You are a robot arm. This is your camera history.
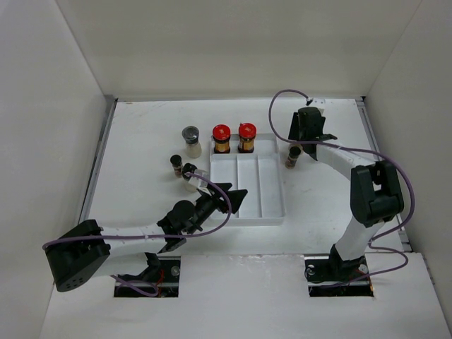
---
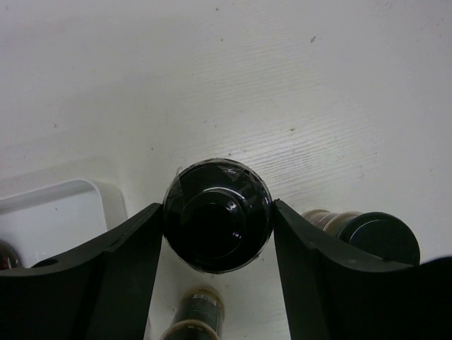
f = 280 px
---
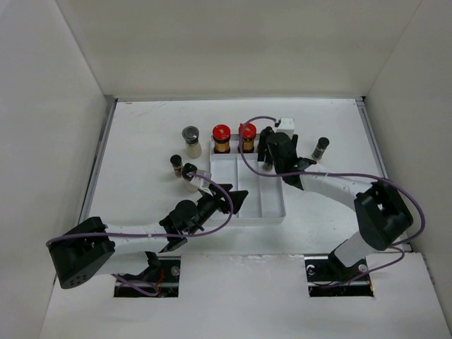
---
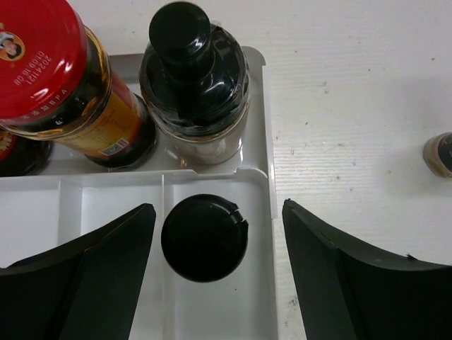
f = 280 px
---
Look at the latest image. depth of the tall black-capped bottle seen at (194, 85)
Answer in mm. around 130 millimetres
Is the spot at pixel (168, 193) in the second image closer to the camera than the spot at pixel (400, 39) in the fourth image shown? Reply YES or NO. YES
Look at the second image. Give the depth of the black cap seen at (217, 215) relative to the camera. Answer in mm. around 125 millimetres
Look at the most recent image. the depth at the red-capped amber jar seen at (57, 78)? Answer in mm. around 114 millimetres
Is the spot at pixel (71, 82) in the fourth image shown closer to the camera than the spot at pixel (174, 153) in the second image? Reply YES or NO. YES
